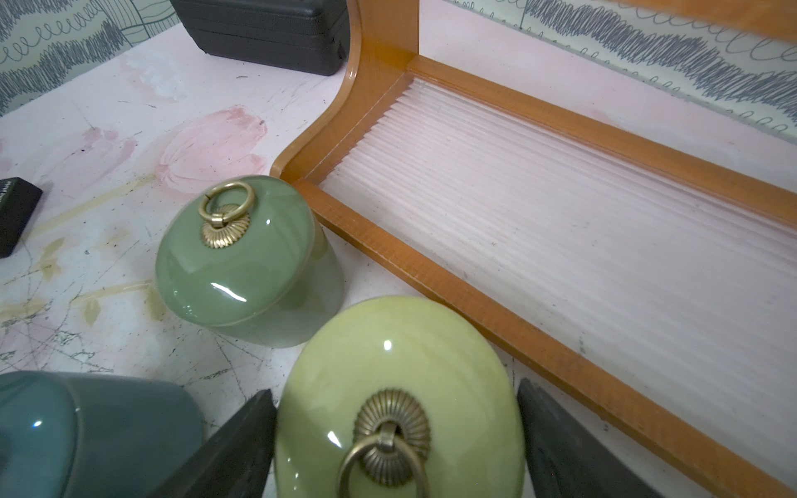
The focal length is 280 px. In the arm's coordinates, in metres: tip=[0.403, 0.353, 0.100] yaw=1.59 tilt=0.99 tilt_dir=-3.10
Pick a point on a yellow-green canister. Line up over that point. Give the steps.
Yellow-green canister: at (401, 358)
Spot straight below the gripper: (396, 402)
Gap right in the image ≈ 0.001 m
Gap up in the image ≈ 0.011 m
Image right, in the arm's axes = (cos(yaw), sin(yaw)) = (cos(1.59), sin(1.59)) = (-0.019, 1.000)
Image up, in the arm's axes = (-sin(yaw), cos(yaw)) = (-1.000, -0.019)
Move = gap right · image right + gap up · image up = 0.001 · (-0.019, 1.000) + 0.011 · (-1.000, -0.019) = (-0.011, 0.001) m
New position = tip + move = (0.403, 0.353) + (-0.011, 0.001) = (0.392, 0.354) m
Distance to move = √((-0.011)² + 0.001²) = 0.011 m
Already lined up (within 0.02 m)? 0.011 < 0.02, so yes
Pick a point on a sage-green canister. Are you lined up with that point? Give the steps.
Sage-green canister: at (241, 258)
Spot straight below the gripper: (396, 402)
Gap right in the image ≈ -0.067 m
Gap up in the image ≈ 0.050 m
Image right, in the arm's axes = (cos(yaw), sin(yaw)) = (cos(1.59), sin(1.59)) = (-0.019, 1.000)
Image up, in the arm's axes = (-sin(yaw), cos(yaw)) = (-1.000, -0.019)
Move = gap right · image right + gap up · image up = -0.067 · (-0.019, 1.000) + 0.050 · (-1.000, -0.019) = (-0.049, -0.068) m
New position = tip + move = (0.403, 0.353) + (-0.049, -0.068) = (0.354, 0.285) m
Distance to move = √((-0.049)² + (-0.068)²) = 0.084 m
Lined up (within 0.02 m)? 0.084 ≥ 0.02, so no
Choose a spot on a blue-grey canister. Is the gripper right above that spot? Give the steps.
Blue-grey canister: at (86, 426)
Spot straight below the gripper: (396, 402)
Gap right in the image ≈ -0.120 m
Gap up in the image ≈ -0.008 m
Image right, in the arm's axes = (cos(yaw), sin(yaw)) = (cos(1.59), sin(1.59)) = (-0.019, 1.000)
Image up, in the arm's axes = (-sin(yaw), cos(yaw)) = (-1.000, -0.019)
Move = gap right · image right + gap up · image up = -0.120 · (-0.019, 1.000) + (-0.008) · (-1.000, -0.019) = (0.010, -0.120) m
New position = tip + move = (0.403, 0.353) + (0.010, -0.120) = (0.413, 0.233) m
Distance to move = √(0.010² + (-0.120)²) = 0.120 m
Lined up (within 0.02 m)? 0.120 ≥ 0.02, so no
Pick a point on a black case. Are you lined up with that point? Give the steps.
Black case: at (267, 30)
Spot straight below the gripper: (396, 402)
Gap right in the image ≈ -0.133 m
Gap up in the image ≈ 0.310 m
Image right, in the arm's axes = (cos(yaw), sin(yaw)) = (cos(1.59), sin(1.59)) = (-0.019, 1.000)
Image up, in the arm's axes = (-sin(yaw), cos(yaw)) = (-1.000, -0.019)
Move = gap right · image right + gap up · image up = -0.133 · (-0.019, 1.000) + 0.310 · (-1.000, -0.019) = (-0.307, -0.139) m
New position = tip + move = (0.403, 0.353) + (-0.307, -0.139) = (0.096, 0.214) m
Distance to move = √((-0.307)² + (-0.139)²) = 0.337 m
Lined up (within 0.02 m)? 0.337 ≥ 0.02, so no
